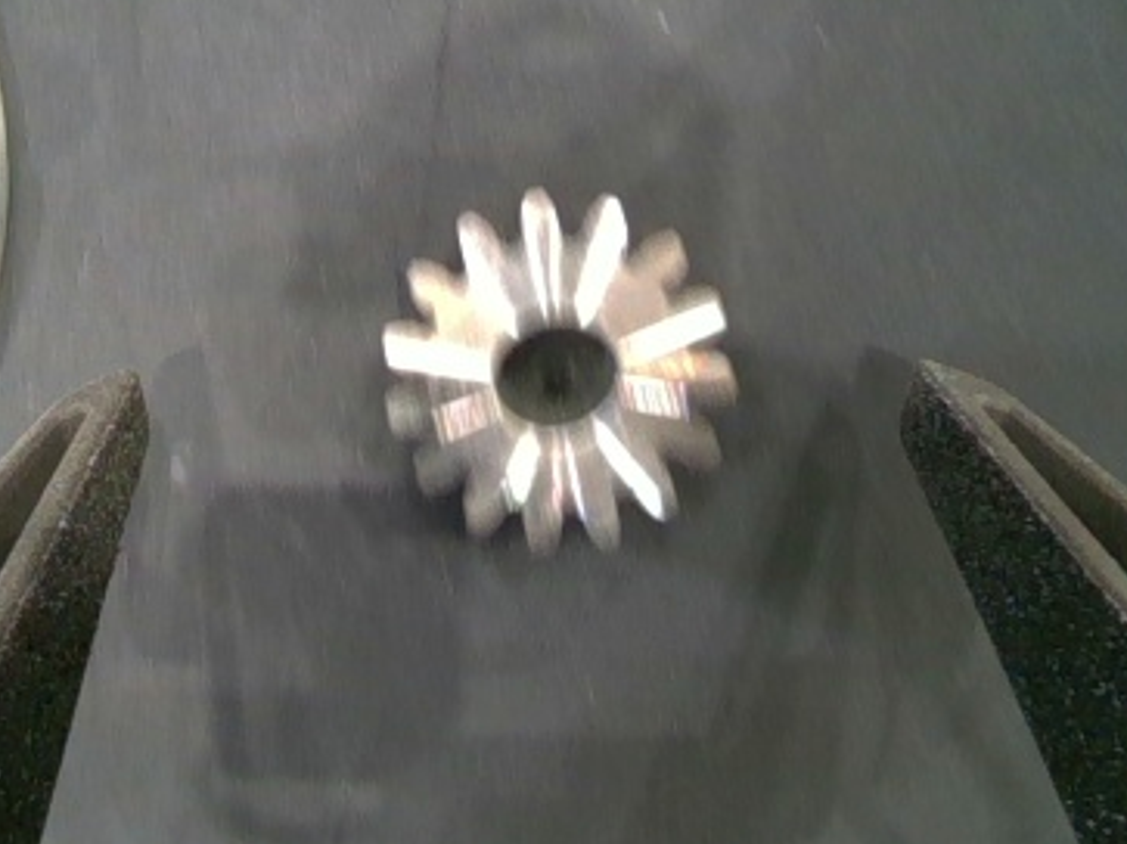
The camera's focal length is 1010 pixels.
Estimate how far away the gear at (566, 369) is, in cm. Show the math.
Physical span: about 4.3 cm
Opposite edges: (399, 383), (724, 357)
Span in pixels = sqrt((724 - 399)^2 + (383 - 357)^2) = 326 px
Depth = focal length * physical span / span in pixels = 1010 * 4.3 / 326 = 13.3 cm
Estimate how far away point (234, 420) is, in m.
0.151
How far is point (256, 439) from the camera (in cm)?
15.1
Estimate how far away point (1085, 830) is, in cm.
9.1
